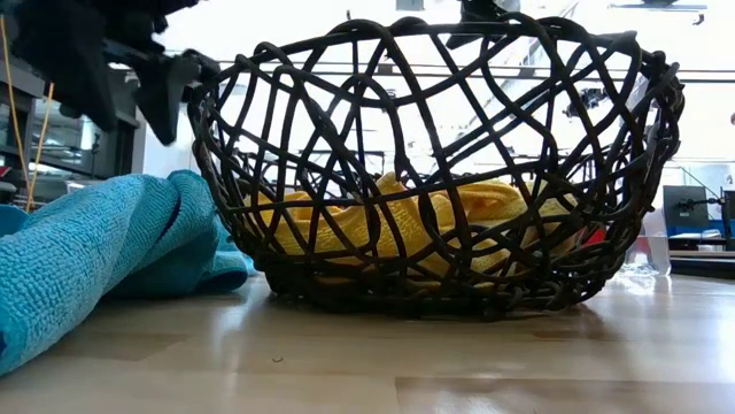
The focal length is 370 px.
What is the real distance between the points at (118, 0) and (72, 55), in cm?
5.6
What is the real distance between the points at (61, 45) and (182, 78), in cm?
7.9
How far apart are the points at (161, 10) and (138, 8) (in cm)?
1.6
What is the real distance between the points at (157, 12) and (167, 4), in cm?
1.4
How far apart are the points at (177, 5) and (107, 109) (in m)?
0.107
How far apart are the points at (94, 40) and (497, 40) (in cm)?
40.9
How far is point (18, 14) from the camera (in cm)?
23.6
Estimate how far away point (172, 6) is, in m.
0.293
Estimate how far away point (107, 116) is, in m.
0.247
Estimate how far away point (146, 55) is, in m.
0.308
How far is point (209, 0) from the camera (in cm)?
30.5
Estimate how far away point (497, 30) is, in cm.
42.6
